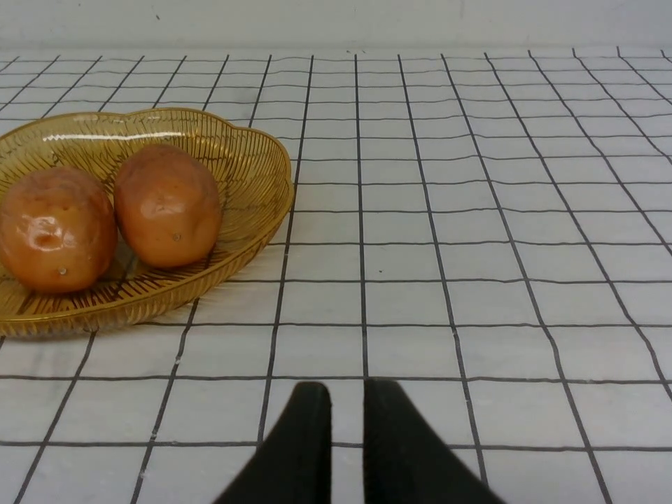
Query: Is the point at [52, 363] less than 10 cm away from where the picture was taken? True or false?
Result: False
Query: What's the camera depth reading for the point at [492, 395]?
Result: 30.3 cm
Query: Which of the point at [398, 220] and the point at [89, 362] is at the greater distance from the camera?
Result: The point at [398, 220]
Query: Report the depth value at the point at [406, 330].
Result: 34.1 cm
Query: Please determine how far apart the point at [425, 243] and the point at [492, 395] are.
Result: 13.1 cm
